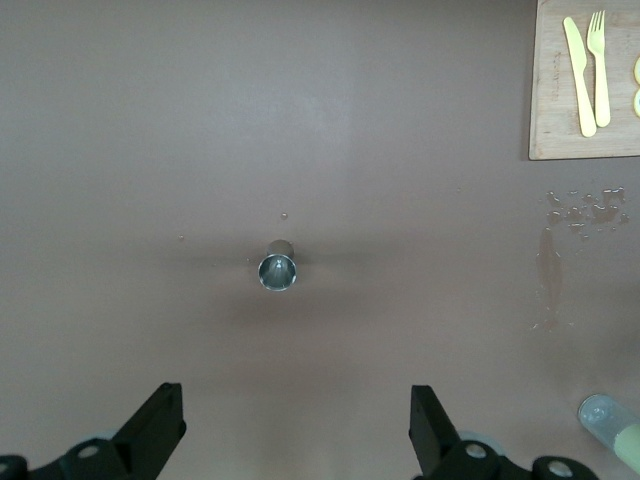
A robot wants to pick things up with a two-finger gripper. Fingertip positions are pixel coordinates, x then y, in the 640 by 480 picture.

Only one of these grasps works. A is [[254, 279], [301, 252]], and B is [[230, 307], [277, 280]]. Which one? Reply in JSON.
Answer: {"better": "A", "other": "finger_hits_object"}

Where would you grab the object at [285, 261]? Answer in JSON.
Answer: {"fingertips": [[253, 267], [302, 267]]}

